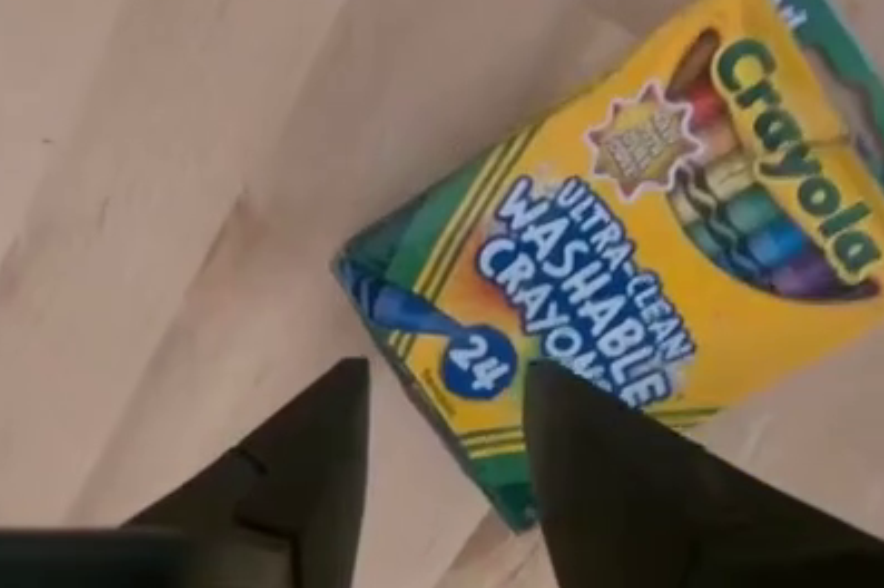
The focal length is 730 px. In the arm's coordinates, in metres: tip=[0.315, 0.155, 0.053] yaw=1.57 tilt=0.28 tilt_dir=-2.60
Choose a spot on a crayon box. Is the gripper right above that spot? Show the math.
Crayon box: at (660, 223)
Where the gripper would land: (470, 333)
Offset right in the picture ~ 0.037 m
Offset up in the picture ~ 0.022 m
Picture right, in the arm's axes = (cos(yaw), sin(yaw)) = (cos(1.57), sin(1.57)) = (0.001, 1.000)
Picture up, in the arm's axes = (-sin(yaw), cos(yaw)) = (-1.000, 0.001)
Move = offset right * picture right + offset up * picture up = 0.037 * (0.001, 1.000) + 0.022 * (-1.000, 0.001) = (-0.022, 0.037) m
Goal = tip + move = (0.315, 0.155) + (-0.022, 0.037) = (0.293, 0.192) m
Distance to move = sqrt((-0.022)**2 + 0.037**2) = 0.043 m
Lined up (within 0.02 m)? 0.043 >= 0.02, so no
